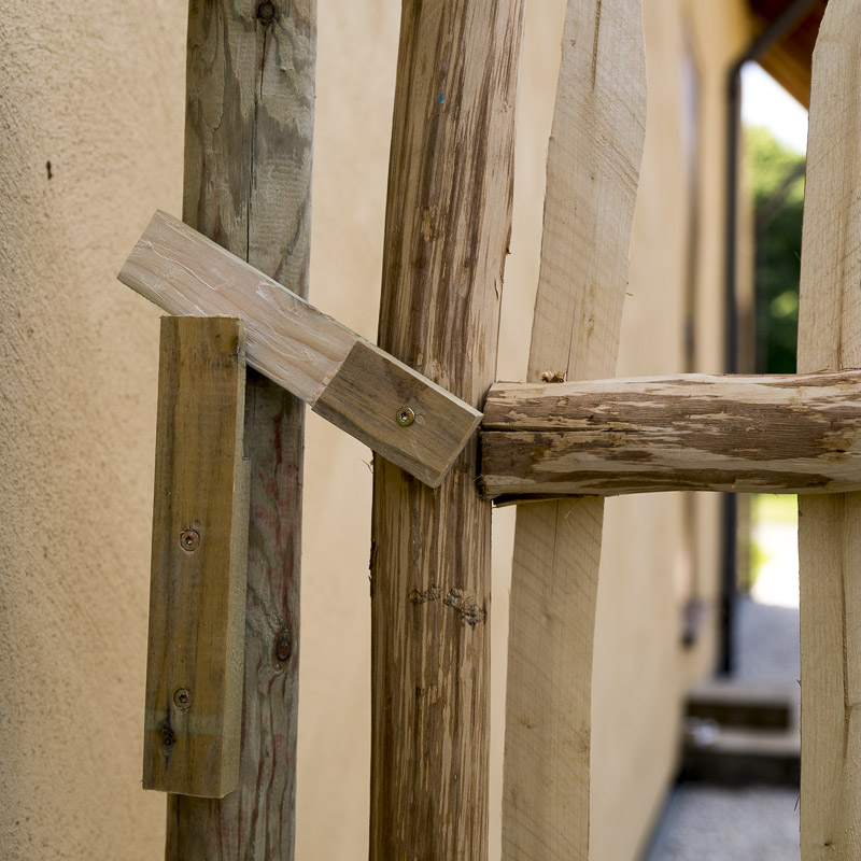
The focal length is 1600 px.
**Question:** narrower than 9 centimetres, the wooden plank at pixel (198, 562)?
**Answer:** yes

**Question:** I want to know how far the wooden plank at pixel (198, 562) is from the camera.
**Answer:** The depth is 90.5 centimetres.

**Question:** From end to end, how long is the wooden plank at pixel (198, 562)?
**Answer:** It comes to about 27.0 centimetres.

